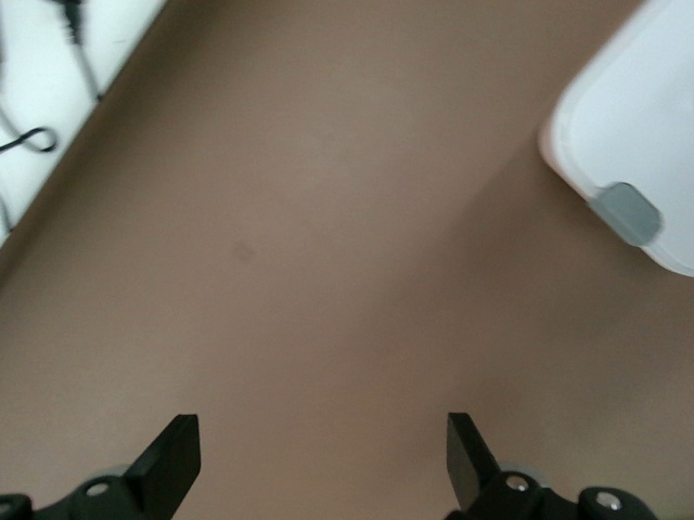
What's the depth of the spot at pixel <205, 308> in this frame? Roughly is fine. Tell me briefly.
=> Roughly 51 centimetres.
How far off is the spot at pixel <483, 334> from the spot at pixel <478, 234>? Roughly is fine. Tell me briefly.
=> The distance is about 12 centimetres.
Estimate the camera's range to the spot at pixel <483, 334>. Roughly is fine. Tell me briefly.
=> It's roughly 49 centimetres from the lens.
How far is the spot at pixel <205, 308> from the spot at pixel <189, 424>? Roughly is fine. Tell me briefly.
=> Around 38 centimetres.
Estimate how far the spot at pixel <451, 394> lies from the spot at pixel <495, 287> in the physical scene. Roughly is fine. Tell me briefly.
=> Roughly 14 centimetres.
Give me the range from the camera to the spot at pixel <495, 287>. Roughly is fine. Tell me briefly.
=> The depth is 48 centimetres.
